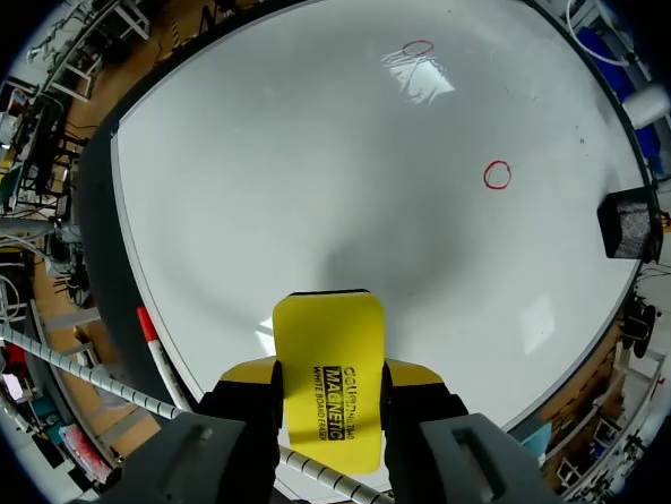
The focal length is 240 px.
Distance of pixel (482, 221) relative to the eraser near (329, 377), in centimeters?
16.7
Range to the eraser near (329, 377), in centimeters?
9.0
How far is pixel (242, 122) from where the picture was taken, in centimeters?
18.3
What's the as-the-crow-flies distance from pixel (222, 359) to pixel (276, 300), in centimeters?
8.1
